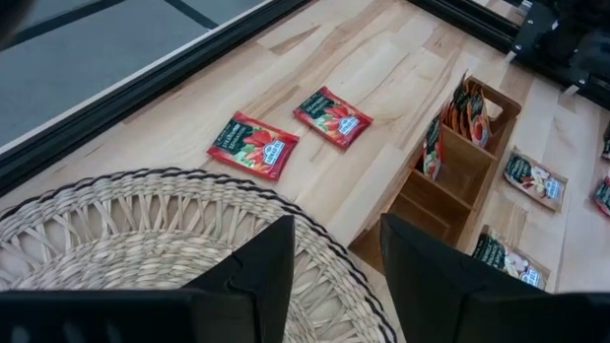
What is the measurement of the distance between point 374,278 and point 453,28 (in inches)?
18.57

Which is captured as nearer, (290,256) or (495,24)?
(290,256)

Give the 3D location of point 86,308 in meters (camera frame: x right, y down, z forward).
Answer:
(-0.024, 0.015, 0.035)

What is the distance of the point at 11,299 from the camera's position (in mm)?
35

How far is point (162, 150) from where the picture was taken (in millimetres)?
312

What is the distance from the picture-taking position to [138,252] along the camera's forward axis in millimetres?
251

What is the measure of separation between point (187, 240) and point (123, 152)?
0.113 metres

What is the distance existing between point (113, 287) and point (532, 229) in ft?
1.329

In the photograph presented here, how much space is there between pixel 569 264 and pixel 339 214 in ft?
0.821

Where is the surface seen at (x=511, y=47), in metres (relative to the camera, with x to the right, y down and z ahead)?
(0.335, -0.200, 0.507)

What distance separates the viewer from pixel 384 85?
1.398 ft

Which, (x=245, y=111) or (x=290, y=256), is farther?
(x=245, y=111)

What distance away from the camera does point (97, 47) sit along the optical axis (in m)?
1.542

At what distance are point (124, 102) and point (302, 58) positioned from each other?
0.221 metres

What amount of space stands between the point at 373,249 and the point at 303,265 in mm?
62

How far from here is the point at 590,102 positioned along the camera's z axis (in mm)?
497

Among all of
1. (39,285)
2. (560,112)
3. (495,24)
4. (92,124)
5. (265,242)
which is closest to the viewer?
(265,242)

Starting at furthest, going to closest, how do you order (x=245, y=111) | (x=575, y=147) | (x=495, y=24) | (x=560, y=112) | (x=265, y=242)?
(x=495, y=24)
(x=560, y=112)
(x=575, y=147)
(x=245, y=111)
(x=265, y=242)

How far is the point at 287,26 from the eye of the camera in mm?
457

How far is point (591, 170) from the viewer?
1.349 ft

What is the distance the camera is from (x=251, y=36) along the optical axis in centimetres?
42.7

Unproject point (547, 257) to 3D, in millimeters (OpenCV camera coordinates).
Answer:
(253, 90, 325)

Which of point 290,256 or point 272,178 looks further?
point 272,178
